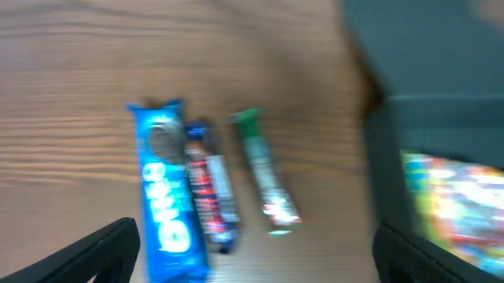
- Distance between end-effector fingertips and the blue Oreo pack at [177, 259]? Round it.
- approx 17 centimeters
